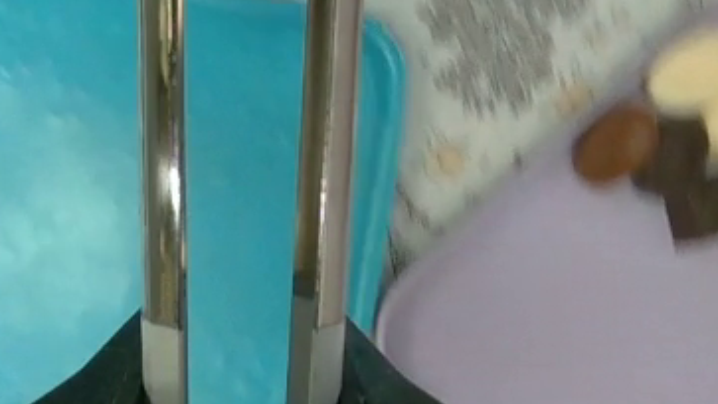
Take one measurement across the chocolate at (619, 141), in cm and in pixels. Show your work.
Actual size ≈ 3.5 cm
Opposite edges: (576, 171), (653, 119)
Size in the image = √((653 − 576)² + (171 − 119)²) = 93 px
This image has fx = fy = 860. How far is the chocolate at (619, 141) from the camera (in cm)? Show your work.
Depth = focal length × actual size / size in the image = 860 × 3.5 / 93 = 32.4 cm
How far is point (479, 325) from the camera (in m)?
0.347
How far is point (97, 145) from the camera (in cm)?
32.7
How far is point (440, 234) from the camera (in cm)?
34.6
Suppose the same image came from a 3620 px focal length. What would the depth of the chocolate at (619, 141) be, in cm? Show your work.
Depth = focal length × actual size / size in the image = 3620 × 3.5 / 93 = 136.2 cm
